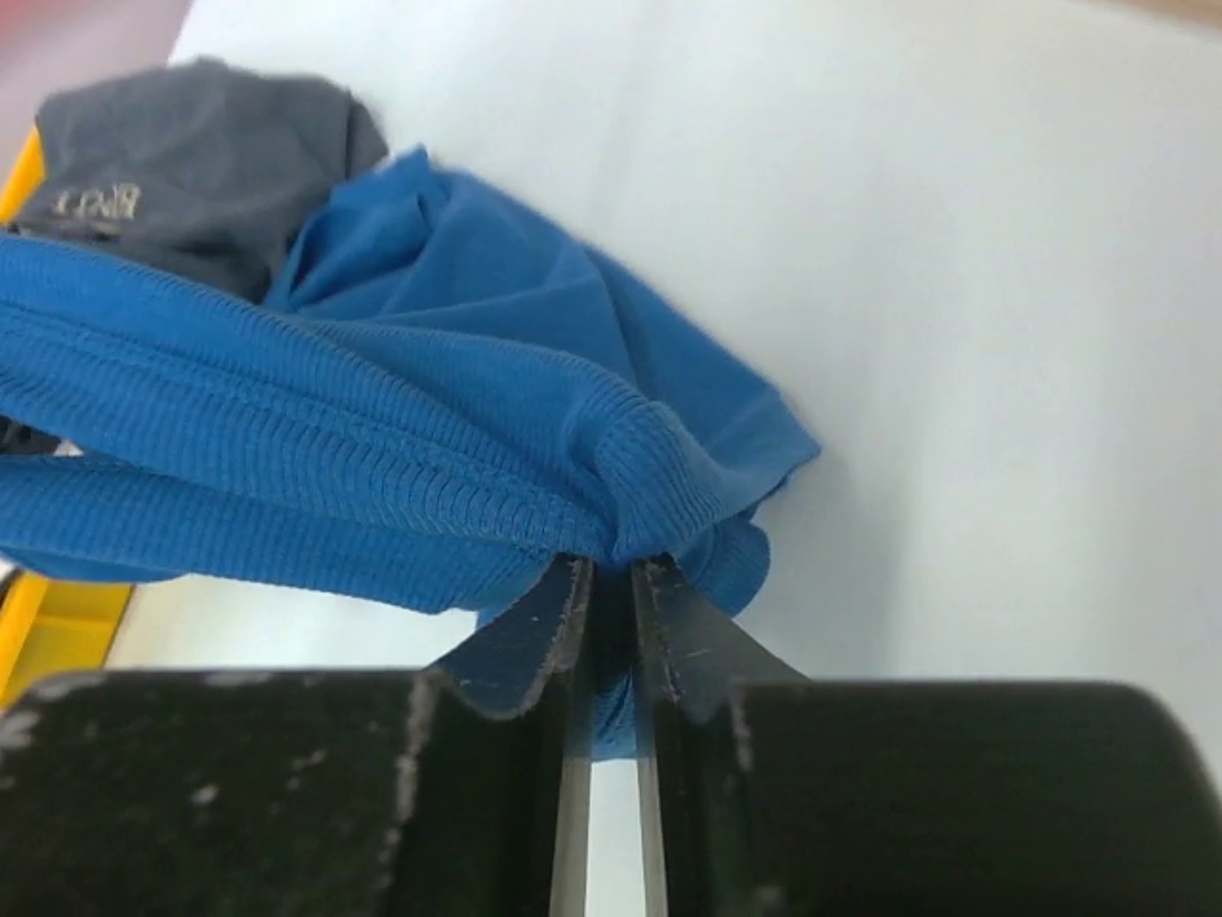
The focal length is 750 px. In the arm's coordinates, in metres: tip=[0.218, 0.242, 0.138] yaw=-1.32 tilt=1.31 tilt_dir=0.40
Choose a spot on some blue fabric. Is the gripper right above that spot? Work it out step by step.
Blue fabric: at (455, 402)
Going straight down, the gripper lands at: (613, 547)
Gap right in the image ≈ -0.024 m
Gap up in the image ≈ 0.029 m
Image right, in the arm's axes = (cos(yaw), sin(yaw)) = (cos(-1.32), sin(-1.32)) = (0.248, -0.969)
Image up, in the arm's axes = (-sin(yaw), cos(yaw)) = (0.969, 0.248)
Move = gap right * image right + gap up * image up = -0.024 * (0.248, -0.969) + 0.029 * (0.969, 0.248) = (0.022, 0.030) m
New position = tip + move = (0.218, 0.242) + (0.022, 0.030) = (0.240, 0.272) m
Length of the move = sqrt(0.022^2 + 0.030^2) = 0.037 m
Lined up (within 0.02 m)? 0.037 >= 0.02, so no
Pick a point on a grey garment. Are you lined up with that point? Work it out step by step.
Grey garment: at (188, 170)
Going straight down, the gripper lands at: (613, 547)
Gap right in the image ≈ -0.283 m
Gap up in the image ≈ 0.255 m
Image right, in the arm's axes = (cos(yaw), sin(yaw)) = (cos(-1.32), sin(-1.32)) = (0.248, -0.969)
Image up, in the arm's axes = (-sin(yaw), cos(yaw)) = (0.969, 0.248)
Move = gap right * image right + gap up * image up = -0.283 * (0.248, -0.969) + 0.255 * (0.969, 0.248) = (0.177, 0.337) m
New position = tip + move = (0.218, 0.242) + (0.177, 0.337) = (0.395, 0.579) m
Length of the move = sqrt(0.177^2 + 0.337^2) = 0.381 m
Lined up (within 0.02 m)? 0.381 >= 0.02, so no
